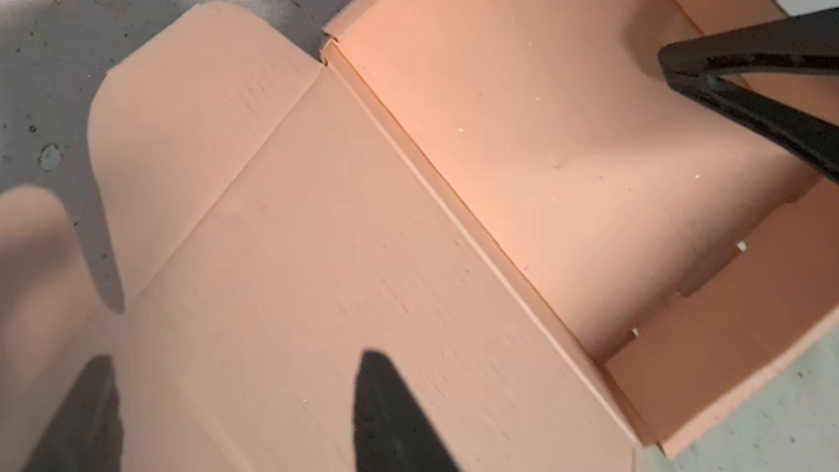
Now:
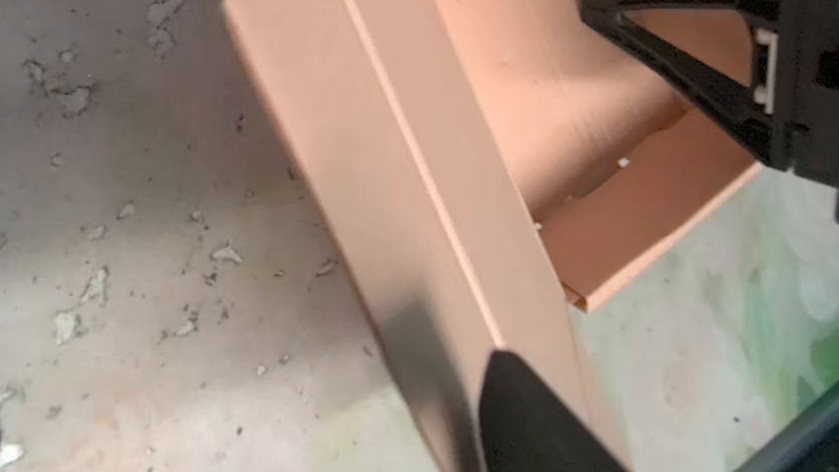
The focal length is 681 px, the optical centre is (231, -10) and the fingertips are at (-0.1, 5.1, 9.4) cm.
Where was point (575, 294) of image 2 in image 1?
[651, 433]
